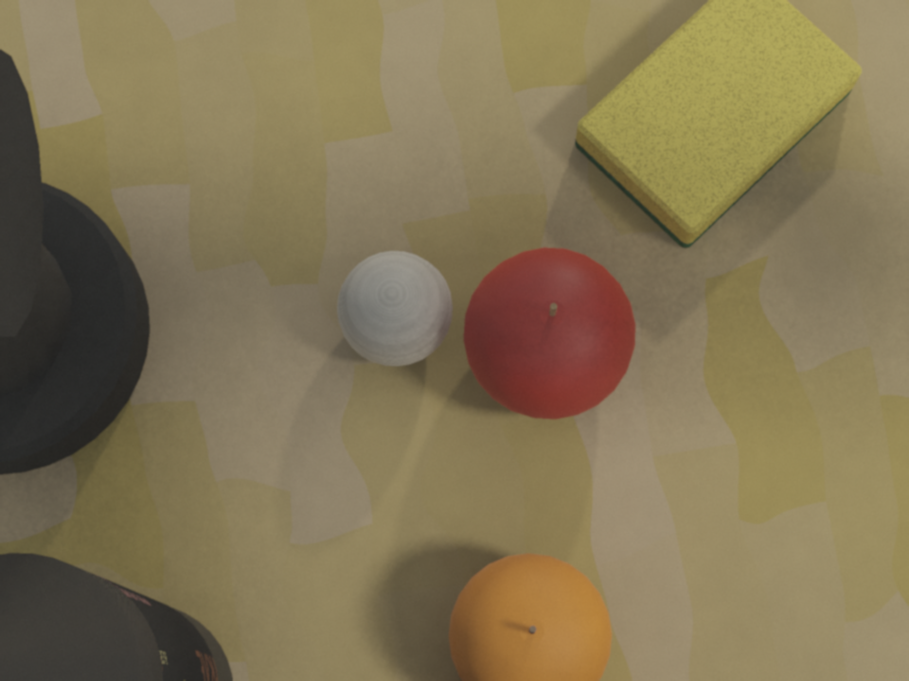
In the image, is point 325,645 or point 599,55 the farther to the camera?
point 599,55

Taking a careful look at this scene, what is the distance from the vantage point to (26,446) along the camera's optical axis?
64.3 centimetres

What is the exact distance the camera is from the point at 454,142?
707mm

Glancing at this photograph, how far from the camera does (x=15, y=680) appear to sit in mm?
421

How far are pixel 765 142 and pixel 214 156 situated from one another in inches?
9.41

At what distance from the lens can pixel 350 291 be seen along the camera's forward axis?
0.649 m

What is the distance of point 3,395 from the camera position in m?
0.647

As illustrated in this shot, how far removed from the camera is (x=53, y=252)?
0.661 m

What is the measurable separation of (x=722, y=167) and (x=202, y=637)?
0.943ft

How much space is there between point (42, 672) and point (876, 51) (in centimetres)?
46.5

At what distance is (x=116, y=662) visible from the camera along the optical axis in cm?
46.2

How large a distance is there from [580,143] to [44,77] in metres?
0.241

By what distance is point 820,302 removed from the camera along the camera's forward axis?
0.687 metres

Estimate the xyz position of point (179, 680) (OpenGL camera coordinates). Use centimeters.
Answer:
(-9.1, -11.3, -53.3)

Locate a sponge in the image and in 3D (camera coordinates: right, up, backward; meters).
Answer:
(715,111), at (0.111, 0.098, -0.682)

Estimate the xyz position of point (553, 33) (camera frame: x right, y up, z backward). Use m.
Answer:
(0.044, 0.138, -0.719)

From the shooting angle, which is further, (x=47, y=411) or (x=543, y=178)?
(x=543, y=178)

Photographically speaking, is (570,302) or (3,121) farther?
(570,302)
